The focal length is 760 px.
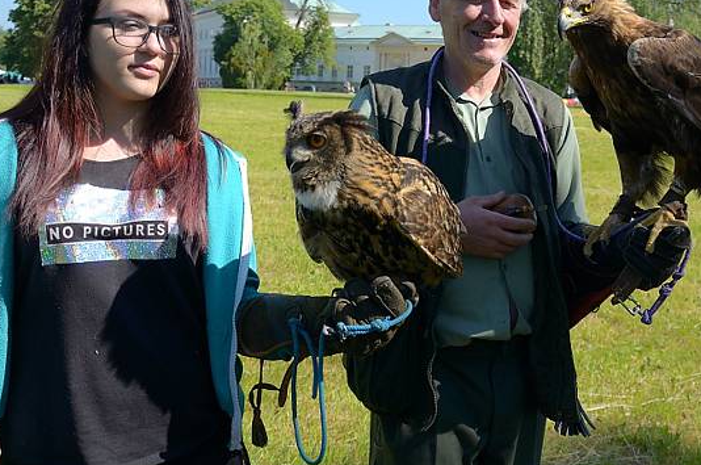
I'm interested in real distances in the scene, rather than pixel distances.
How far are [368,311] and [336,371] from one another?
3.27m

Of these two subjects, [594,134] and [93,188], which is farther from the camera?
[594,134]

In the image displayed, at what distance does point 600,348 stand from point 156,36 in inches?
180

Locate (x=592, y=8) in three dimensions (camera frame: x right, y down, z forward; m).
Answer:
(0.97, -0.89, 2.97)

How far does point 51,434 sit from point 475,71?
160cm

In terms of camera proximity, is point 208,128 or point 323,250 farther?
point 208,128

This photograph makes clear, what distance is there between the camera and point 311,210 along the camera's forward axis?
2152mm

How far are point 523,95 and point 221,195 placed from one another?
1.07 m

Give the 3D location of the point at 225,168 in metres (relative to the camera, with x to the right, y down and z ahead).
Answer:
(-0.35, -0.18, 2.11)

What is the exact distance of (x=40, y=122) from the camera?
6.28 feet

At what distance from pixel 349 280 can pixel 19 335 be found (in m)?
0.88

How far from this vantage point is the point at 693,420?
446cm

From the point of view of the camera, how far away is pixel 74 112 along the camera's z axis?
6.33 ft

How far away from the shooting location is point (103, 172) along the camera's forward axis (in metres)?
1.95

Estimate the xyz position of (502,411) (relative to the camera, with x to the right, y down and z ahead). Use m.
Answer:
(0.47, 0.56, 2.39)

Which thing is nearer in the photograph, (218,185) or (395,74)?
(218,185)

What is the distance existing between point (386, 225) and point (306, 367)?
10.9 feet

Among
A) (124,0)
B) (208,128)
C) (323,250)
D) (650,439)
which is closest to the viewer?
(124,0)

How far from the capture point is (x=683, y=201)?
9.05 feet

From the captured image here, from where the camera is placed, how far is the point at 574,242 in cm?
252

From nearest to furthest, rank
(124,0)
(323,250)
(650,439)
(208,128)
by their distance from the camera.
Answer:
(124,0)
(323,250)
(650,439)
(208,128)

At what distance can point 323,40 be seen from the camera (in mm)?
74485

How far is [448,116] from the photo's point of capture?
2.45 metres
